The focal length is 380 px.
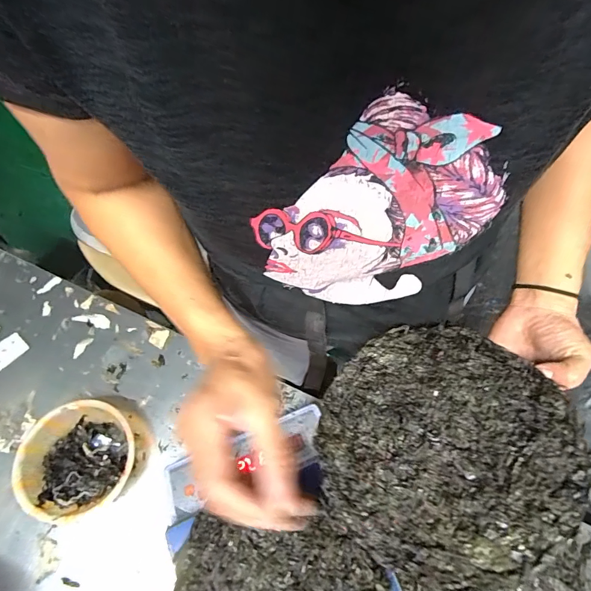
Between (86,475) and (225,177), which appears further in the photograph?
(86,475)

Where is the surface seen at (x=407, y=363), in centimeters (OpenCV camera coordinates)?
(10.6, 6.4, 35.5)

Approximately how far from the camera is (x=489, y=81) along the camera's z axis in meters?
0.18

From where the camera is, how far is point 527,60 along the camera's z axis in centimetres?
17.8

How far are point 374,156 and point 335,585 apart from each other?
42.0 cm

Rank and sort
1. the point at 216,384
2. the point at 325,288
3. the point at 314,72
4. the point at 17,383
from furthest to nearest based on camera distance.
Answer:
the point at 17,383 > the point at 325,288 > the point at 216,384 > the point at 314,72

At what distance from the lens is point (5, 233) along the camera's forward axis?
1.62 m

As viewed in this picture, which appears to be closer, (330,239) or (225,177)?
(225,177)

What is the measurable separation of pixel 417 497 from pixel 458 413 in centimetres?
7.8

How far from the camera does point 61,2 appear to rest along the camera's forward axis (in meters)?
0.16

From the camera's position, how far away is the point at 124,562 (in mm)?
617

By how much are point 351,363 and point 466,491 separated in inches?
5.60

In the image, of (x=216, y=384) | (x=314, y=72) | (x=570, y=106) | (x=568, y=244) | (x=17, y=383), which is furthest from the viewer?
(x=17, y=383)

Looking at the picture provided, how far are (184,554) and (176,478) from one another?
172 mm

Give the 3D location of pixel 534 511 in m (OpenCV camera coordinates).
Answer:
(0.173, 0.156, 0.262)

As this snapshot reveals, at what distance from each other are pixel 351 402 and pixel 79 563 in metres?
0.59

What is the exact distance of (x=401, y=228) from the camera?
0.807 feet

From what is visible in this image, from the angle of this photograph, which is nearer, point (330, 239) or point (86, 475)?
point (330, 239)

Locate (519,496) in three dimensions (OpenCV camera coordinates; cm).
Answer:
(16.6, 14.9, 27.1)

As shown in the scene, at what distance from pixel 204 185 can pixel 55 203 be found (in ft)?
6.21

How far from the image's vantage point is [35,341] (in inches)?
30.84

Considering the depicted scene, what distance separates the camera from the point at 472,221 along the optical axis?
249mm

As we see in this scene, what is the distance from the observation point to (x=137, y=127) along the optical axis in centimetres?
20.9
